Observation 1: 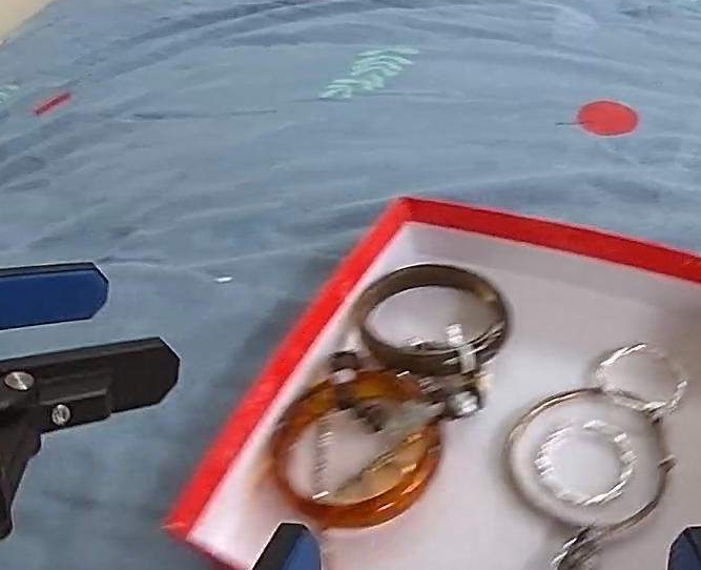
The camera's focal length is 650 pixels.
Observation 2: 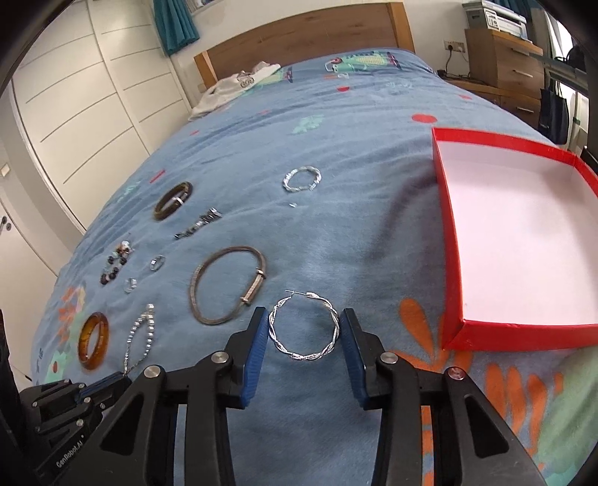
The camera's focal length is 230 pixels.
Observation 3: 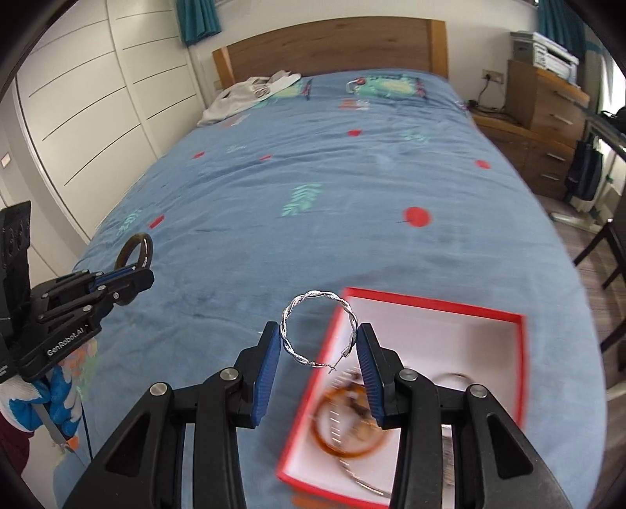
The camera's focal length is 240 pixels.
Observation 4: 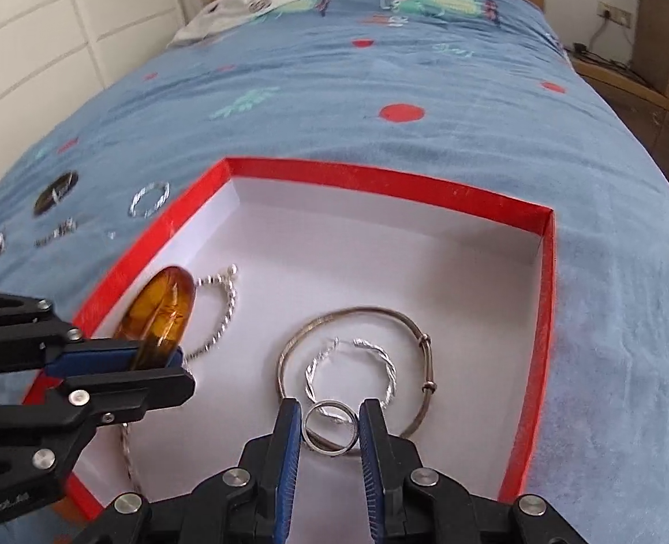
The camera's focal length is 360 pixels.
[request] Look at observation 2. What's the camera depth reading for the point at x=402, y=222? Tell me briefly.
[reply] Depth: 15.8 cm.
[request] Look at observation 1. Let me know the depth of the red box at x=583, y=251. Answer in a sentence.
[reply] That's 29.6 cm.
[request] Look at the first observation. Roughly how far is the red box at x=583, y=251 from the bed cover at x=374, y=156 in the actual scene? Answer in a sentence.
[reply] I'd say 17.6 cm.
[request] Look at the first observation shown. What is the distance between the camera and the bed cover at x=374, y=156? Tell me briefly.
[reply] Roughly 42.7 cm.
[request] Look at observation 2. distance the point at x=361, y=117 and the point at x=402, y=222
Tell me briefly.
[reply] Somewhere around 27.1 cm.
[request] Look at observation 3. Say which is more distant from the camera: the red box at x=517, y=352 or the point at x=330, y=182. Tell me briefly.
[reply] The point at x=330, y=182.
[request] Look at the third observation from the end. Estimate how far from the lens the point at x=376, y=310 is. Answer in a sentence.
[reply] The point at x=376, y=310 sits about 12.2 cm away.
